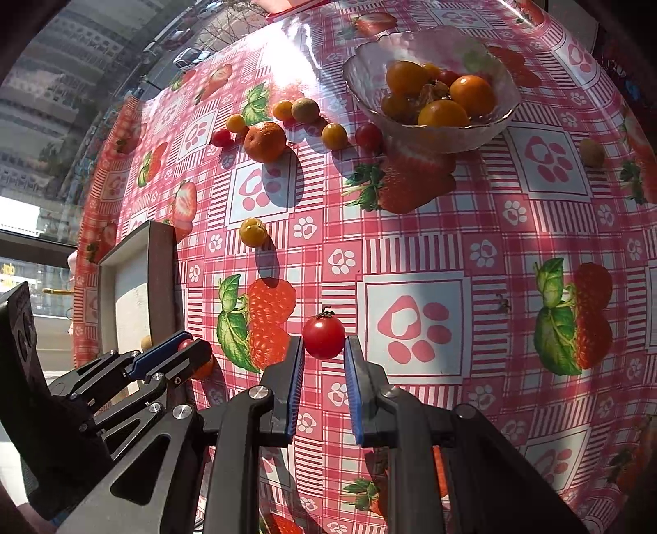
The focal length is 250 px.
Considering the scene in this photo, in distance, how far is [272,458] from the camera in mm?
180

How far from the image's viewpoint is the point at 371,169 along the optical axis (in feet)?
0.57

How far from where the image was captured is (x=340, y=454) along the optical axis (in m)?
0.16

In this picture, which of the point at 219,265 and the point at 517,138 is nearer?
the point at 517,138

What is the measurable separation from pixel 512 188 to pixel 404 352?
0.454 ft

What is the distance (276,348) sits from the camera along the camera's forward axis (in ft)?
0.62

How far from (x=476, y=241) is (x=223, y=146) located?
26.3 centimetres

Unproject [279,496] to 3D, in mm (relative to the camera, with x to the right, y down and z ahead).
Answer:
(-40, 204, 172)

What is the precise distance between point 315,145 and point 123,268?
338mm

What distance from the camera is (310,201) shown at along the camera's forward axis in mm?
190

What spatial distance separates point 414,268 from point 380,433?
114mm

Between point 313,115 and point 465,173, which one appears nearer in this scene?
point 465,173

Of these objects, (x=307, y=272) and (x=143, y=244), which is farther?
(x=143, y=244)

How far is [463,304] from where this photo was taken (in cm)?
14.0

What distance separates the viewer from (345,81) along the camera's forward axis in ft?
0.44

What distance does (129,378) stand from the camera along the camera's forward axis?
12.8 centimetres

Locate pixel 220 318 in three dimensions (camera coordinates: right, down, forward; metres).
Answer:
(-0.092, 0.034, 0.214)

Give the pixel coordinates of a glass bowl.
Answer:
[431, 132]

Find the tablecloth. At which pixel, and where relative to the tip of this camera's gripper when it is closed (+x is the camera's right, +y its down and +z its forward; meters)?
[472,230], offset (0.097, -0.069, 0.012)
